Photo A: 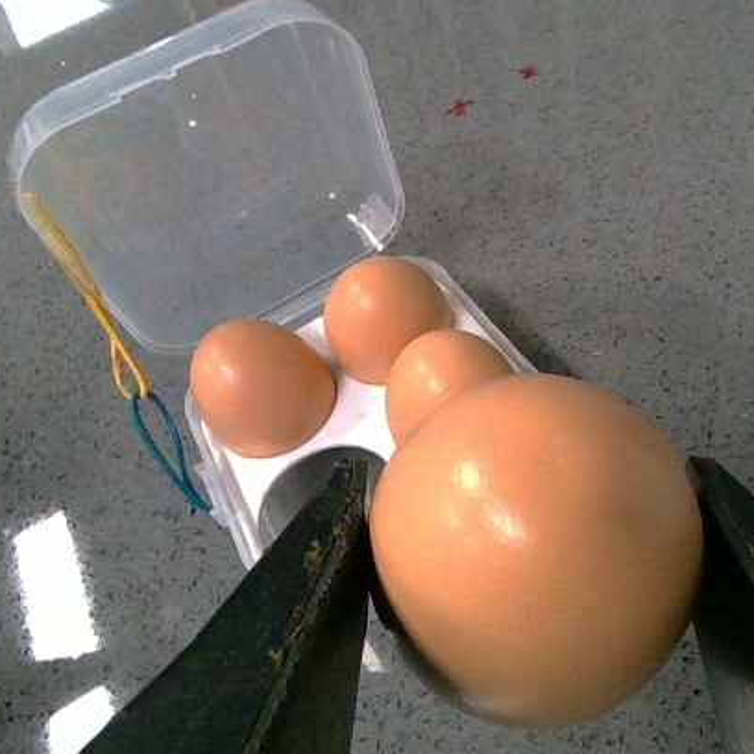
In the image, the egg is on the right.
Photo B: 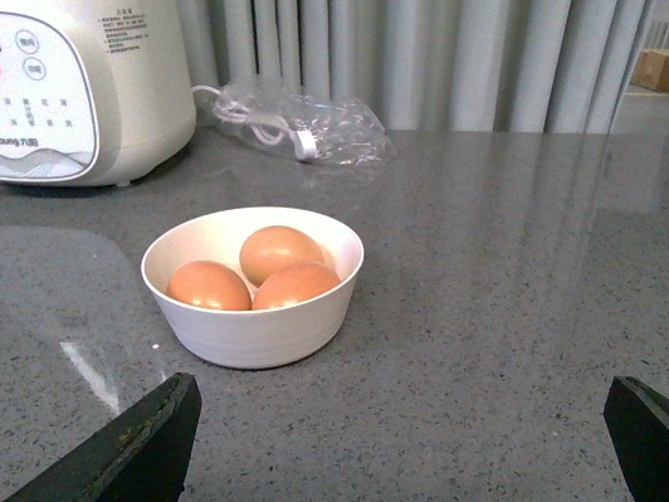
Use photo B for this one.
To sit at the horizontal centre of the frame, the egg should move right.
